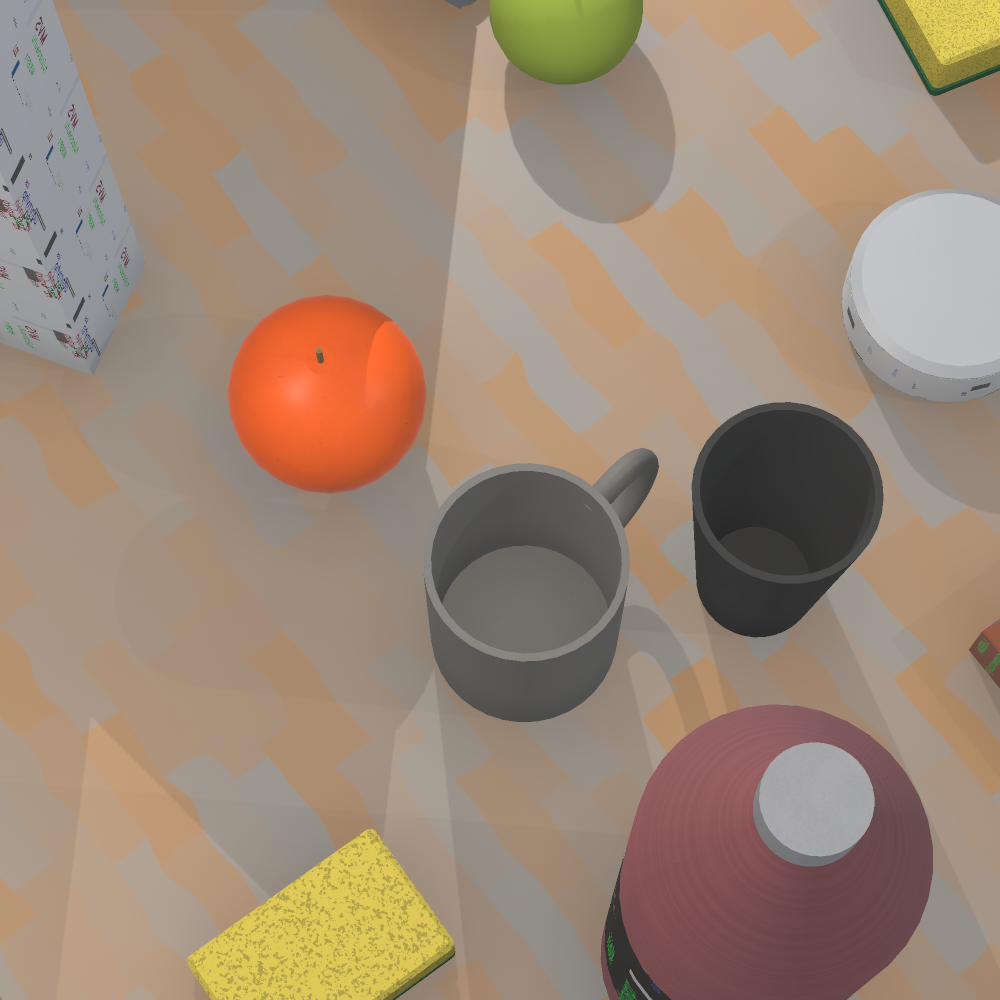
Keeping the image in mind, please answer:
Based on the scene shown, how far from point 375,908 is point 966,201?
1.235 feet

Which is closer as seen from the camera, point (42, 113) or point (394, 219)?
point (42, 113)

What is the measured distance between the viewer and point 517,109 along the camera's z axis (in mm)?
1017

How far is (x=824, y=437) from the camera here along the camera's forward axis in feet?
2.834

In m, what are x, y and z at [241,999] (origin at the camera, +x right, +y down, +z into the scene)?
(-0.096, 0.186, 0.870)

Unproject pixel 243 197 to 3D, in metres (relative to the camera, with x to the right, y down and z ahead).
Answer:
(-0.110, -0.130, 1.004)

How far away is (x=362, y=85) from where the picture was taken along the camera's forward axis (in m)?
1.021

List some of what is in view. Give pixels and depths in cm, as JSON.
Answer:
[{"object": "sponge", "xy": [330, 935], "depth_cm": 87.8}, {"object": "bottle", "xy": [768, 864], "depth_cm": 62.7}]

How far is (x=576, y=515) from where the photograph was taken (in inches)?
35.15

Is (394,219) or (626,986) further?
(394,219)

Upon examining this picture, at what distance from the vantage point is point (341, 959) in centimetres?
87.5

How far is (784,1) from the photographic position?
1.034 meters

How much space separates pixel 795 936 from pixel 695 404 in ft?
1.201

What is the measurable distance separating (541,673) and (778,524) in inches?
5.59

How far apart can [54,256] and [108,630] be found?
0.158m

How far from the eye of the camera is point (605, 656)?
89.5 centimetres

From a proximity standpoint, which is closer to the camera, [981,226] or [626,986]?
[626,986]

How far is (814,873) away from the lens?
623mm
